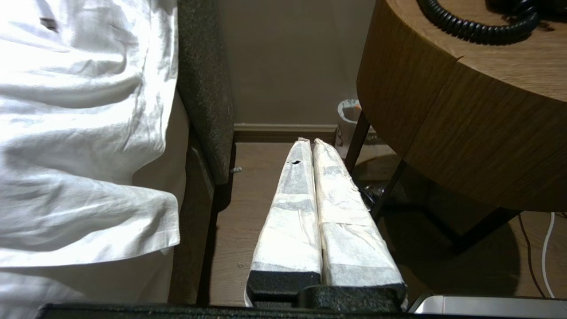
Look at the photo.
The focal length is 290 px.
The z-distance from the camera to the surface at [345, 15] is 661 mm.
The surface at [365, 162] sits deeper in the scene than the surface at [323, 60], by 200 mm.
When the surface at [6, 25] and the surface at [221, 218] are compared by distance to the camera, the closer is the surface at [6, 25].
